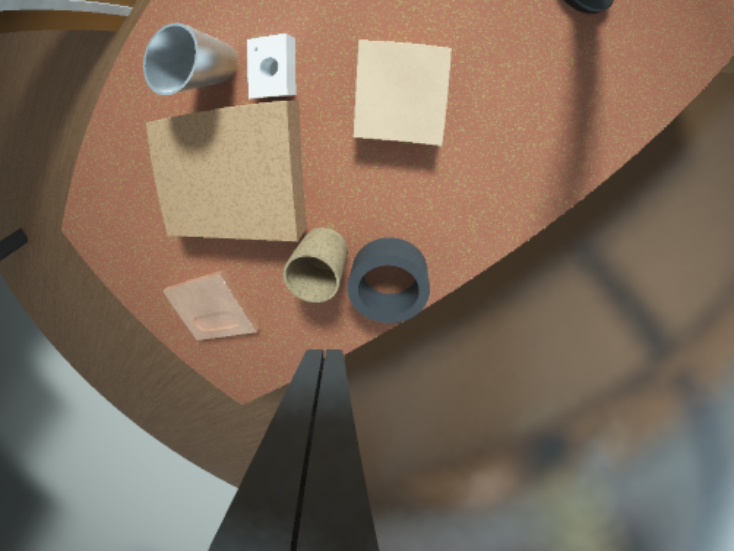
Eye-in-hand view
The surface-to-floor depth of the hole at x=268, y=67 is 0.029 m.
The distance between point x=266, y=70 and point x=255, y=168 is 0.118 m.
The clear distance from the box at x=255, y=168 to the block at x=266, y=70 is 0.006 m.
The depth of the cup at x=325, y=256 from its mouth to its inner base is 0.069 m.
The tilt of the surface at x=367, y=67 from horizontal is 0 deg.
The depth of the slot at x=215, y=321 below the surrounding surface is 0.005 m.
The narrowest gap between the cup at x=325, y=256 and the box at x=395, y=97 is 0.126 m.
